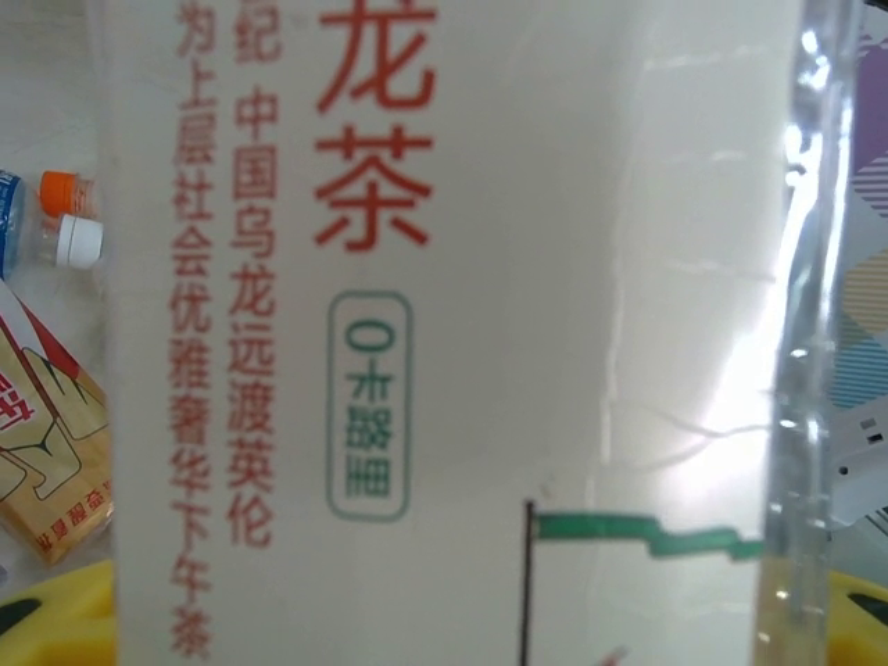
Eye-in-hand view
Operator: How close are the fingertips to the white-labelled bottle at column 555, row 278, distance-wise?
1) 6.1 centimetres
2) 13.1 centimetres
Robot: 1
